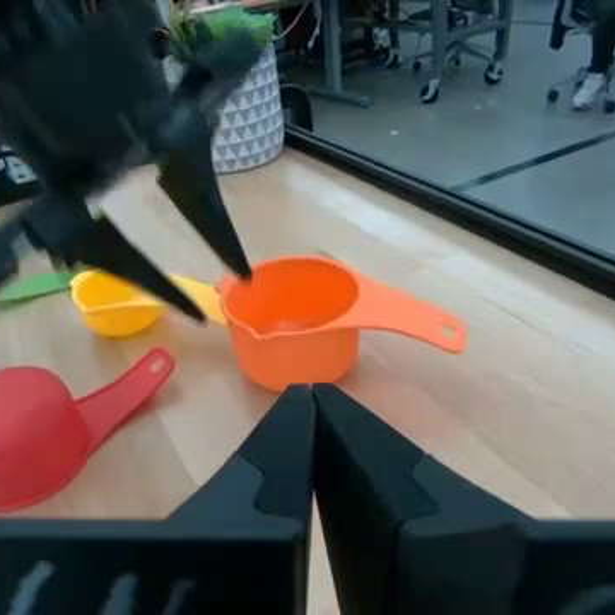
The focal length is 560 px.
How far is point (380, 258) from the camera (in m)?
0.448
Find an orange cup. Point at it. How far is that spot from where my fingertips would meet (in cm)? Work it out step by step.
Where the fingertips would meet: pixel (307, 405), depth: about 10.9 cm
Orange cup: pixel (298, 313), depth: about 35.8 cm
Forward = object depth - fingertip depth = 35.8 - 10.9 = 24.9 cm
Right of the fingertips: about 1.8 cm
Down from the fingertips: about -1.7 cm
Distance = sqrt(forward^2 + right^2 + down^2) = sqrt(24.9^2 + 1.8^2 + (-1.7)^2) = 25.0 cm
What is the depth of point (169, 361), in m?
0.347
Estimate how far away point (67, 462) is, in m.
0.298
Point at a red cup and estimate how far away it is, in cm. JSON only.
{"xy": [21, 433], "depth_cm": 28.0}
